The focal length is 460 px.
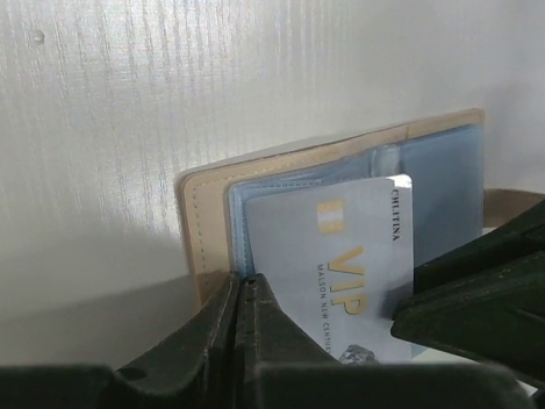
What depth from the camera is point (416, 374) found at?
0.032 metres

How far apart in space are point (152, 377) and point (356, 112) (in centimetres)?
12.8

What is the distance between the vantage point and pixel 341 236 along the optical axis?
0.156 m

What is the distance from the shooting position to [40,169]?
11.1 centimetres

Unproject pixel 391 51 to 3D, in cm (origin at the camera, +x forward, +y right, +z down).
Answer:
(17.4, 4.4, -5.7)

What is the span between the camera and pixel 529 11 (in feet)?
0.732

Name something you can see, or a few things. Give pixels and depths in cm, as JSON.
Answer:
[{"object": "silvery card", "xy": [336, 255], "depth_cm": 15.6}, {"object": "desk", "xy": [121, 81], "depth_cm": 11.8}]

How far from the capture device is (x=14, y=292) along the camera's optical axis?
0.112 m

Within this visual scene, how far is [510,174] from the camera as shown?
0.805 feet

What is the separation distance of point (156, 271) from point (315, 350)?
0.067m

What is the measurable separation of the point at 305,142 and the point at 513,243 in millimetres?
78

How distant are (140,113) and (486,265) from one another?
0.406ft

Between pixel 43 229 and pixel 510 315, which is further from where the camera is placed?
pixel 510 315

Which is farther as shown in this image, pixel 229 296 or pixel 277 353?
pixel 229 296

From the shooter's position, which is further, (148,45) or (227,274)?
(227,274)

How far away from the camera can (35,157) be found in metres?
0.110

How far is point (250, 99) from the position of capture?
0.142 m

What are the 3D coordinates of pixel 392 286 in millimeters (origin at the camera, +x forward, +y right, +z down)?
(162, 43, 29)
